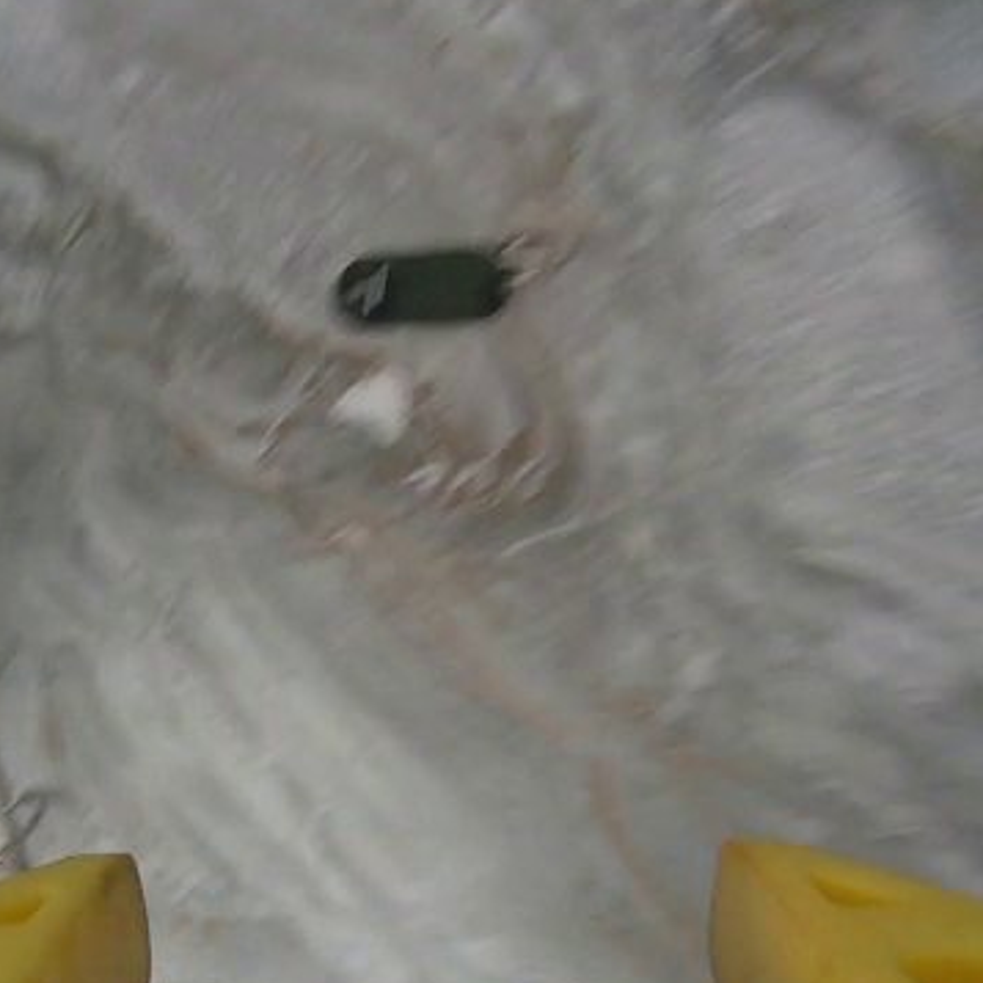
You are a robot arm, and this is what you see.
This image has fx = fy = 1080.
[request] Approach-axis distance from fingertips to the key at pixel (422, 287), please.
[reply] 20.7 centimeters.
